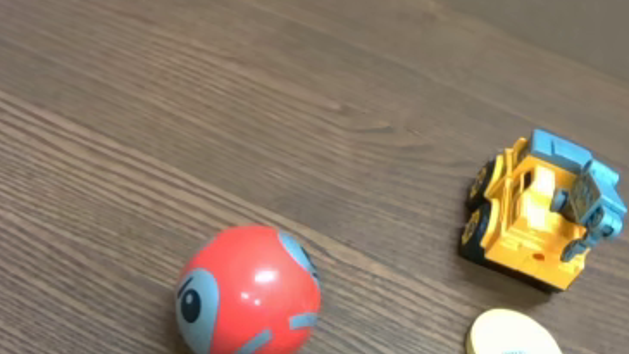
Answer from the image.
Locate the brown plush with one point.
I can't spot any brown plush.

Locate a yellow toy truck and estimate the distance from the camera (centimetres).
(538, 211), 28.1cm

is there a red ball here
yes

